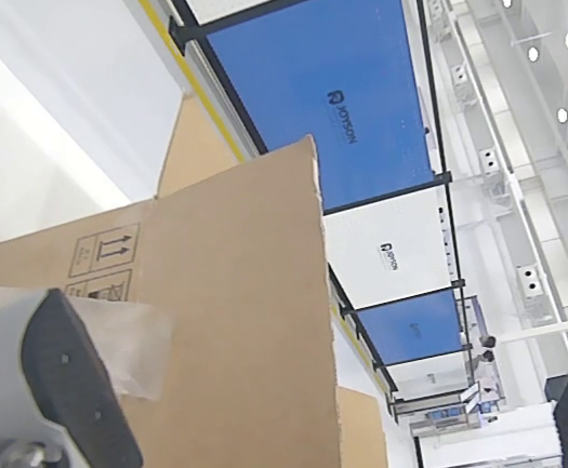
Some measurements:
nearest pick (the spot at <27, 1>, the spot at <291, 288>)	The spot at <291, 288>
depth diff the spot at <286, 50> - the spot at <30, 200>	2.166 meters
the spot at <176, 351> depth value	0.251 meters
